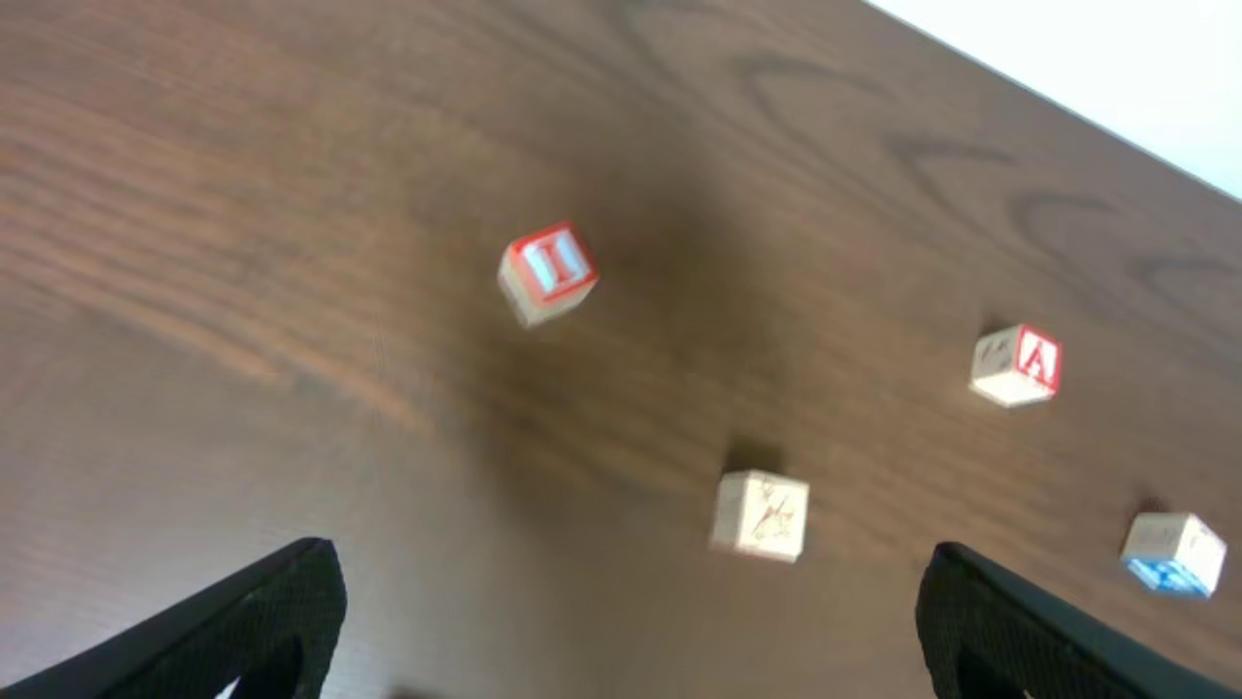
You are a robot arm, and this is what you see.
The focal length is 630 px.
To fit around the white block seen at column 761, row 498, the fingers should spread 38mm.
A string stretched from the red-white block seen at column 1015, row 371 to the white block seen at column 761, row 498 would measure 170mm.
